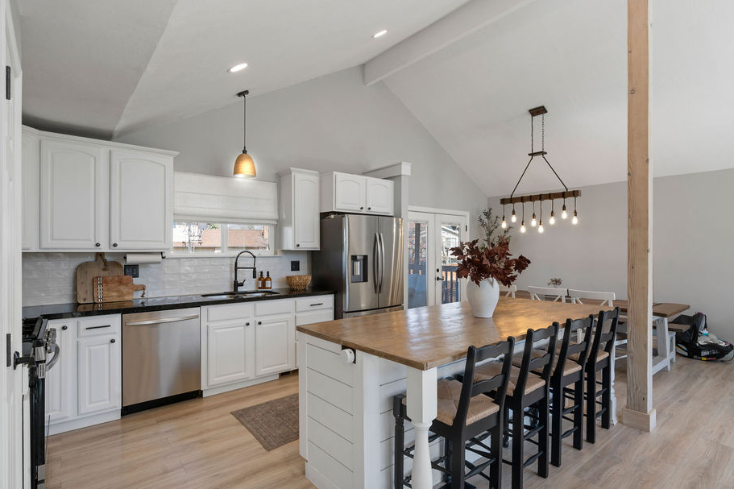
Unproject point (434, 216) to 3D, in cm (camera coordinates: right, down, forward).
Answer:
(106, -45, 632)

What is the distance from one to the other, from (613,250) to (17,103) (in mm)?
6565

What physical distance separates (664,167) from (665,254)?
3.78 ft

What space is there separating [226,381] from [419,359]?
2.59 m

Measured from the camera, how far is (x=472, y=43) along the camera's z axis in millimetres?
4568

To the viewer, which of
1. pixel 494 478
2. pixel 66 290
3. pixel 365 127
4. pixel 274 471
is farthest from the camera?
pixel 365 127

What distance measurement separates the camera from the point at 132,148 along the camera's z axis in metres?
3.34

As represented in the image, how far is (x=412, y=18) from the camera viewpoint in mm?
3266

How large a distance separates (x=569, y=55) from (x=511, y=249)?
353 cm

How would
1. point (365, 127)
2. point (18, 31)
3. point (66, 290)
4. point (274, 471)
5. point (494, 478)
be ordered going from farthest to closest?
point (365, 127), point (66, 290), point (274, 471), point (494, 478), point (18, 31)

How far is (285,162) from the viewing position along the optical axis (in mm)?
4677

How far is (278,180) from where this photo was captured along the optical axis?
4.59m

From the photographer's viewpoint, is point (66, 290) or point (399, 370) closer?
point (399, 370)

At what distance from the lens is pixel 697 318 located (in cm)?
490

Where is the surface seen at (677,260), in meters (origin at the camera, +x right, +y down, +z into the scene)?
(4.04, 0.21, 5.26)

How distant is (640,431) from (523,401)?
4.91 ft

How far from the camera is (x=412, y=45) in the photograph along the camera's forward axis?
4.57 m

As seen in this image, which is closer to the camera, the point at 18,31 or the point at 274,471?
the point at 18,31

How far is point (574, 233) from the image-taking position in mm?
6255

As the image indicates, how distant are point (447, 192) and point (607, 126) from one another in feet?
7.80

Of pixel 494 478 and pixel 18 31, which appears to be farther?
pixel 494 478

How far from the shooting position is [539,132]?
5.40 metres

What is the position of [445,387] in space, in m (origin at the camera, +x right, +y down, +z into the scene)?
(0.42, 0.77, 2.17)
